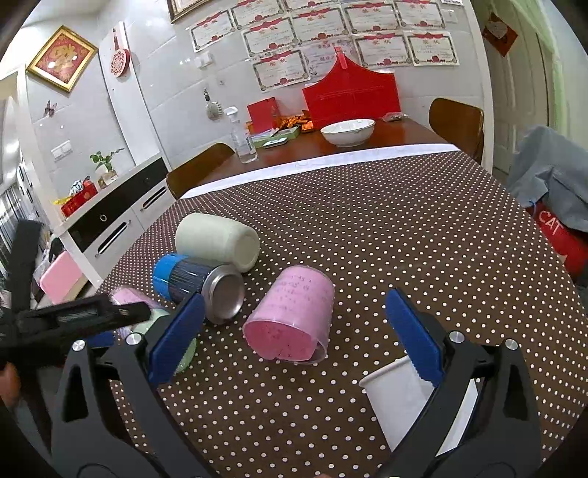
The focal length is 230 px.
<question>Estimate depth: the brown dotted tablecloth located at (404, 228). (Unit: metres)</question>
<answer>Looks like 0.270 metres.</answer>
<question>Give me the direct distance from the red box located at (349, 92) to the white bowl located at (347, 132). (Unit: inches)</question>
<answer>Straight line: 16.1 inches.</answer>
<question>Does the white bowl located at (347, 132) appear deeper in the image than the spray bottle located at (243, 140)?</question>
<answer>Nope.</answer>
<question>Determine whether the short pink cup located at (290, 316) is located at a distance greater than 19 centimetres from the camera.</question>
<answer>Nope.</answer>
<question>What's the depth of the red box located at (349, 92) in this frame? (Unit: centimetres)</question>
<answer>The depth is 81.5 centimetres.</answer>
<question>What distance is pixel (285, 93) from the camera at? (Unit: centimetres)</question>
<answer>Maybe 104.5 centimetres.</answer>
